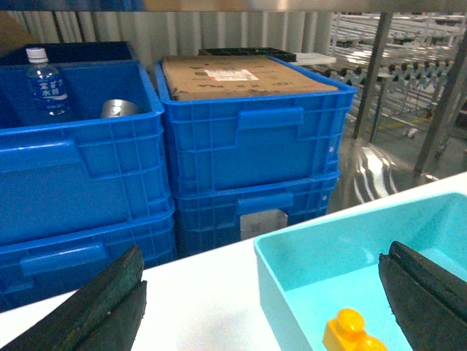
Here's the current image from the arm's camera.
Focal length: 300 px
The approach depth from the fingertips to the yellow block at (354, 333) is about 9.3 cm.
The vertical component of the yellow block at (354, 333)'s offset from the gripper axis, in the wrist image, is 19.7 cm down.
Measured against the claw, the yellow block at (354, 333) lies right.
